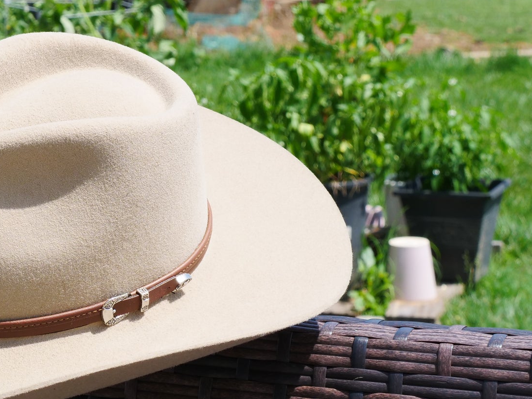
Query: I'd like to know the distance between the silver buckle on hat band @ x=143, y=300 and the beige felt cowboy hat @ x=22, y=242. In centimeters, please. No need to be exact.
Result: 7 cm.
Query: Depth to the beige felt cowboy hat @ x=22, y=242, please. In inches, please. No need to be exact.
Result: 35 in.
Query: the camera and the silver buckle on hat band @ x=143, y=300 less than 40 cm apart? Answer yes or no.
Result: No.
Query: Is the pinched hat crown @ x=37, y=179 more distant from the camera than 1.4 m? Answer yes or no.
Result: No.
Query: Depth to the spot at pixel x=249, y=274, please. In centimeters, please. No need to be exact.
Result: 91 cm.
